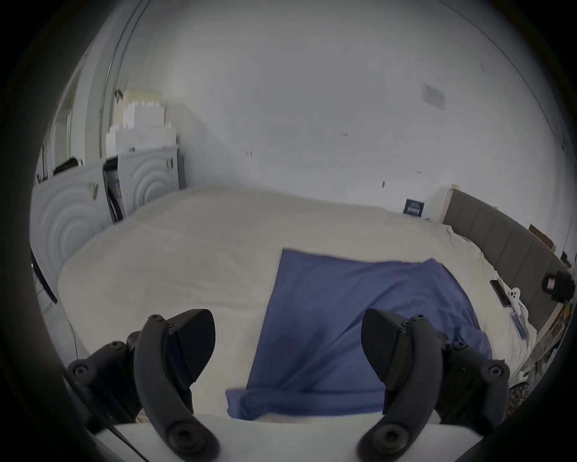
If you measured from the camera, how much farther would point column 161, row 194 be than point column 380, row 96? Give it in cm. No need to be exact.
21 centimeters

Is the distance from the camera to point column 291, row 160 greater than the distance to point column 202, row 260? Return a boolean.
true

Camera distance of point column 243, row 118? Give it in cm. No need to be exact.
101 centimeters

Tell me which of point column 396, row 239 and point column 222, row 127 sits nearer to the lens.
point column 396, row 239

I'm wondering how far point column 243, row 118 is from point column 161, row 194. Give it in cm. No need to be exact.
81 centimeters

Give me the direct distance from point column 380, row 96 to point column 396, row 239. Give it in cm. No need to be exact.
95 centimeters

